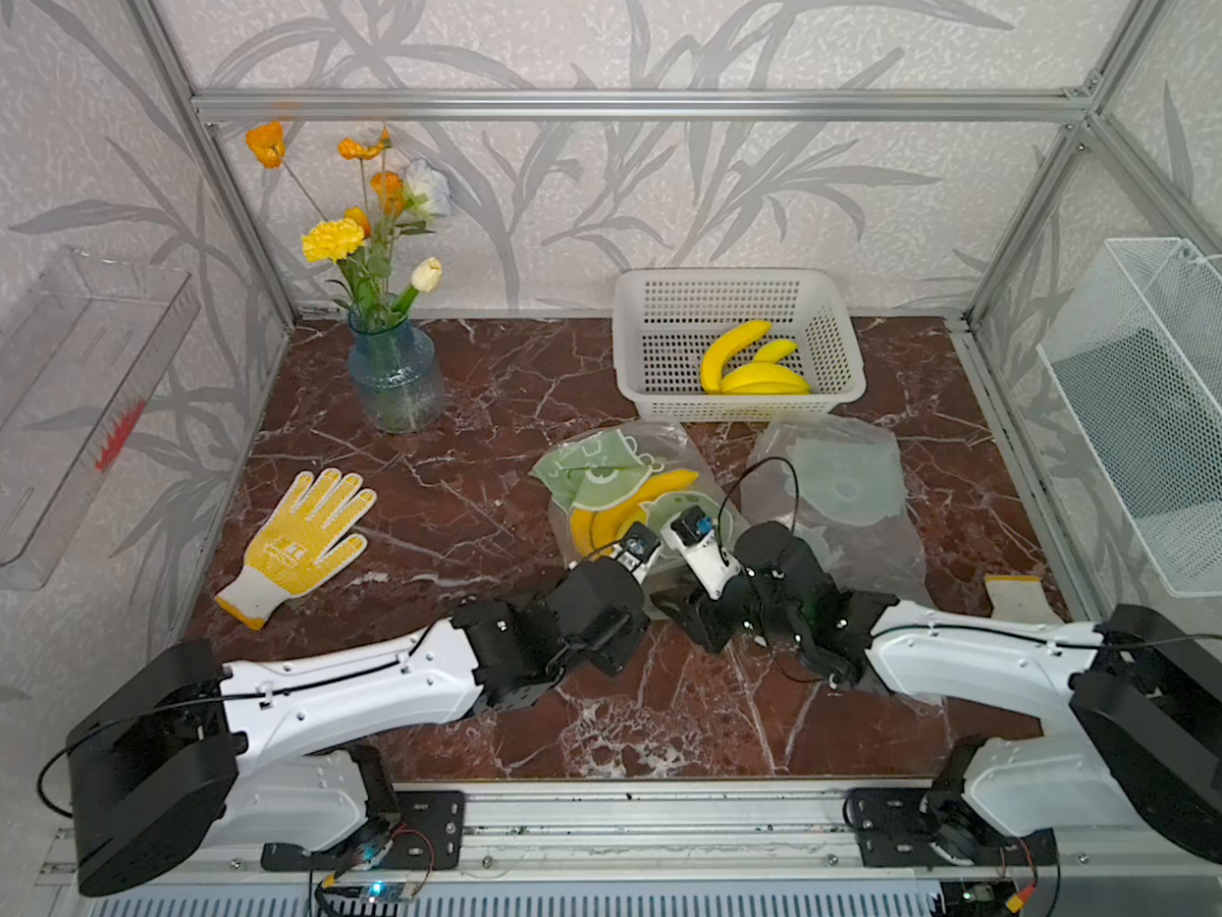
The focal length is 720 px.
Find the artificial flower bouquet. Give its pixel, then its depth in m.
(376, 286), 0.974 m
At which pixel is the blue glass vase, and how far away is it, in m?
(398, 377), 1.003 m
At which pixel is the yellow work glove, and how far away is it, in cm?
(306, 540), 95.9 cm
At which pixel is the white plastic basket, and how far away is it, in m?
(668, 318), 1.200 m
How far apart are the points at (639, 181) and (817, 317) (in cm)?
35.7
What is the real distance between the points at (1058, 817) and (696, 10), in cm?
89.4
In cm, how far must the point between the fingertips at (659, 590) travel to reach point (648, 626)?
13.6
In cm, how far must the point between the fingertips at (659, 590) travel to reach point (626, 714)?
14.2
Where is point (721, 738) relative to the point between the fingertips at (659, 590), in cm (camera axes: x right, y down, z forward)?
6.7, 15.5, -4.1
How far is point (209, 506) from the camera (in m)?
1.047
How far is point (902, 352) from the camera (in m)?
1.189
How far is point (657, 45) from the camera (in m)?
0.924
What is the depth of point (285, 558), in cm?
94.3
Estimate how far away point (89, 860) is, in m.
0.410
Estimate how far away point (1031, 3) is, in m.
0.886
